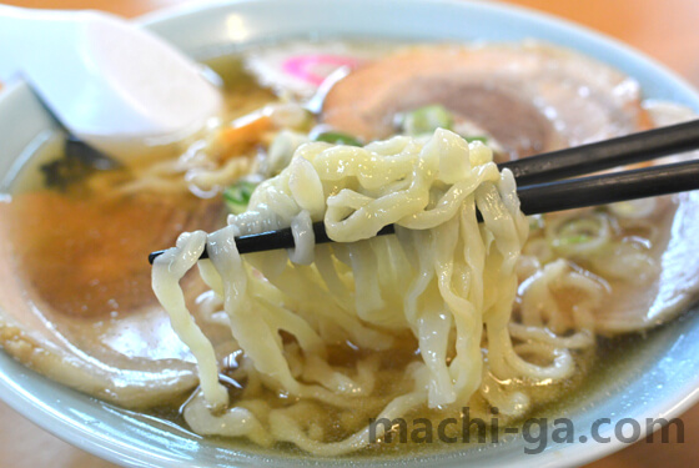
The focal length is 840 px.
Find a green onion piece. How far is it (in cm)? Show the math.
Position in the image: (579, 234)
Endpoints: (547, 238), (611, 229)
Apparent span = √((611 − 547)² + (238 − 229)²) = 65 px
Real span ≈ 1.7 cm
Distance from the camera = focal length × real span / apparent span = 840 × 1.7 / 65 = 22.0 cm
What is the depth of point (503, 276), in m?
0.176
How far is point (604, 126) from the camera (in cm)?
24.9
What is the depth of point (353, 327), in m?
0.192
